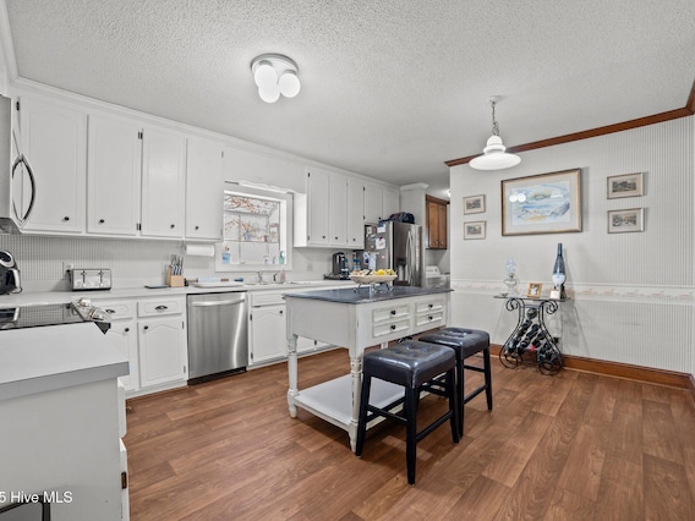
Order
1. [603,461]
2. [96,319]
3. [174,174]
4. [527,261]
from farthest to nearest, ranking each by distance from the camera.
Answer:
1. [527,261]
2. [174,174]
3. [603,461]
4. [96,319]

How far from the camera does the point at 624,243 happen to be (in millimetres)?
3226

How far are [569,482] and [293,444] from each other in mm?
1509

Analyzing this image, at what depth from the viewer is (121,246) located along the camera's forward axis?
3.19 metres

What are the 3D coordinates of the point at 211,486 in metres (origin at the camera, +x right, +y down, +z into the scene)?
(-0.68, 1.13, 1.70)

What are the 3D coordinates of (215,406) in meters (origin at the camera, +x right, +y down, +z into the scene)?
(-1.02, 1.14, 2.64)

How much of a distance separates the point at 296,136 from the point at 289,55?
1401 millimetres

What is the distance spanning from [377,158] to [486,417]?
3.16 meters

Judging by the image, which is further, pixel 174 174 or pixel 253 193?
pixel 253 193

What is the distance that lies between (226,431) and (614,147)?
425 centimetres

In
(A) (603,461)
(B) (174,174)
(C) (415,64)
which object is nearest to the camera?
(A) (603,461)

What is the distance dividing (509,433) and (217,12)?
305cm

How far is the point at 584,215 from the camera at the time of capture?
345 centimetres

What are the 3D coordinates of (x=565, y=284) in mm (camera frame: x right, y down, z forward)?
(2324, 252, 3542)

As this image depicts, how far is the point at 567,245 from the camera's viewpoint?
3.54 metres

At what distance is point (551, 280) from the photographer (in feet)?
11.9

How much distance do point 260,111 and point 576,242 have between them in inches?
134

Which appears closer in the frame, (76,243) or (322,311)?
(322,311)

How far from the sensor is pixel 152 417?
2.47 m

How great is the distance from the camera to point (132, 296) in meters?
2.77

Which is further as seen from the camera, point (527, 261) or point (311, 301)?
point (527, 261)

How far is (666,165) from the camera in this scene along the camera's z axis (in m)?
3.02

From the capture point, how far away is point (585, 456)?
191 cm
